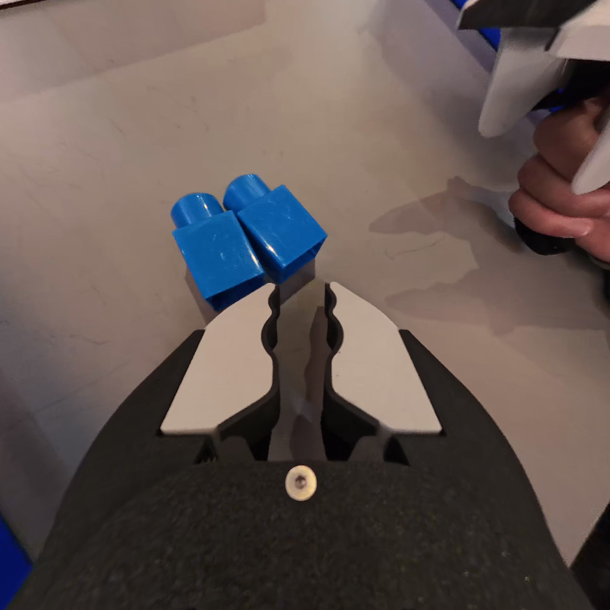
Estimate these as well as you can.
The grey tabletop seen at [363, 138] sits 19.5 cm from the camera.
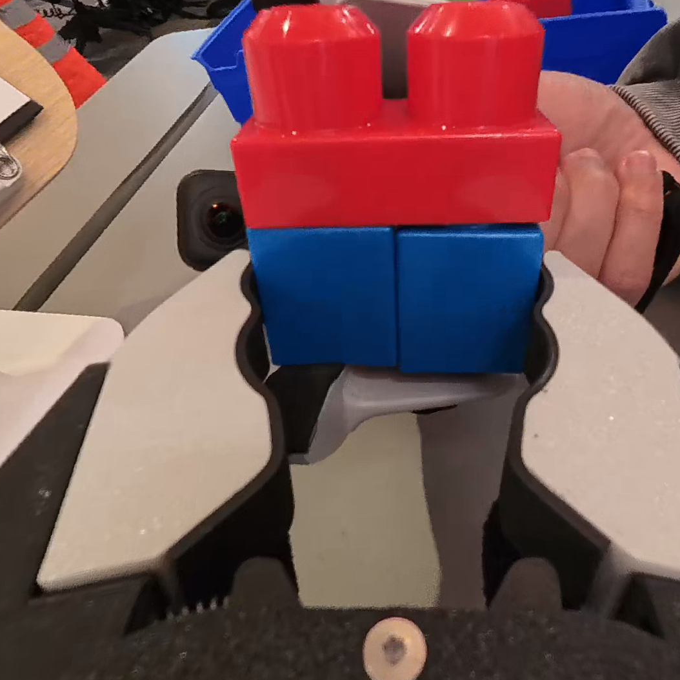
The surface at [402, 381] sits 13.4 cm from the camera.
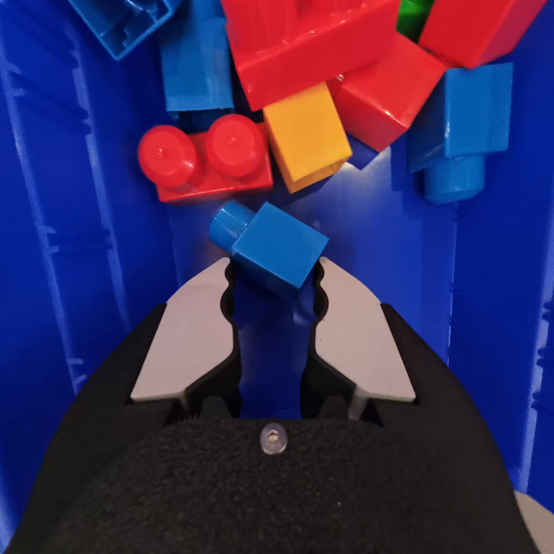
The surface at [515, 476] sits 12.5 cm from the camera.
